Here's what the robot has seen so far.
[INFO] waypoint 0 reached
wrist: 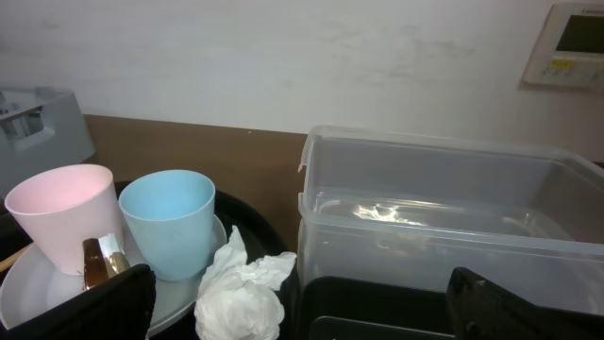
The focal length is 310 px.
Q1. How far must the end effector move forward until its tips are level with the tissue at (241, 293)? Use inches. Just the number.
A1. 3.9

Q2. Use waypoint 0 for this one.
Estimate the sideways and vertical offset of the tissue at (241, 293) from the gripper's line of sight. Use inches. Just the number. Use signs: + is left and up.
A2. (+1.7, -4.3)

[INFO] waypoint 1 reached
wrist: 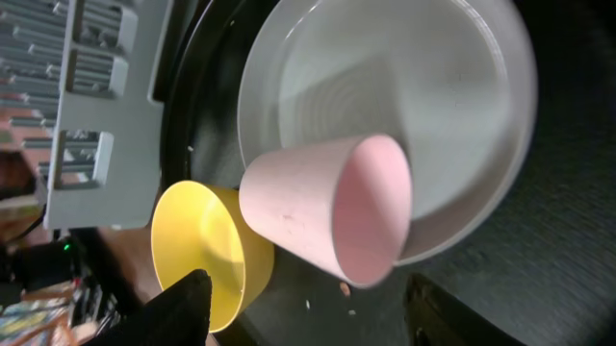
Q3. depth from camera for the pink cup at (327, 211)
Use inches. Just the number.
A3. 5.3

